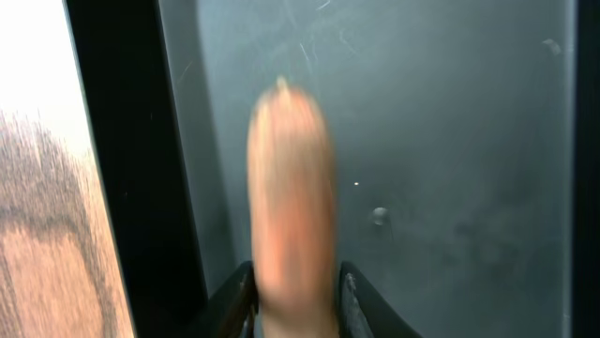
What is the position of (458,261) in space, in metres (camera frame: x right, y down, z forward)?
(0.076, 0.044, 0.146)

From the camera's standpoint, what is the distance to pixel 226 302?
6.7 centimetres

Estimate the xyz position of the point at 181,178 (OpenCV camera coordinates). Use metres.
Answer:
(-0.054, 0.004, 0.137)

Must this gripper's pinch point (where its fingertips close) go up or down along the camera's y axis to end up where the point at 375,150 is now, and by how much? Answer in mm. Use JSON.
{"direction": "up", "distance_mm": 42}

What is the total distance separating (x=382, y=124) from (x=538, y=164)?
76mm

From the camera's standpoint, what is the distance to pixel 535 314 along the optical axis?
15.0cm

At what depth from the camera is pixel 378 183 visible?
14.0cm

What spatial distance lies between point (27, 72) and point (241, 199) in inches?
4.33

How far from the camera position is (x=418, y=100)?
0.135m

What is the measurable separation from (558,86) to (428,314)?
12.1cm

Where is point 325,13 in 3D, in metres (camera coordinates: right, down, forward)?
(0.011, -0.067, 0.129)

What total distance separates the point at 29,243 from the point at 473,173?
215mm

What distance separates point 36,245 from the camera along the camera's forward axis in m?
0.146

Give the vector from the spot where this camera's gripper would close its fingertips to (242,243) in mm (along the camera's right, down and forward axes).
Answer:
(-26, 1, 47)

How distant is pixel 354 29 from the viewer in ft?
0.427

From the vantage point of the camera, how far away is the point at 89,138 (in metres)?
0.138

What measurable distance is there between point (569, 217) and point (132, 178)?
202 mm

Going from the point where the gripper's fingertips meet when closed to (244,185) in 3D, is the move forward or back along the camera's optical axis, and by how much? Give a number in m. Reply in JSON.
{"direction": "forward", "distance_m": 0.043}

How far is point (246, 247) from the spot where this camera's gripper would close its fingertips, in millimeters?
53

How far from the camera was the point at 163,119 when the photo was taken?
0.134 meters

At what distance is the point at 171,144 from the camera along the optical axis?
0.444 feet
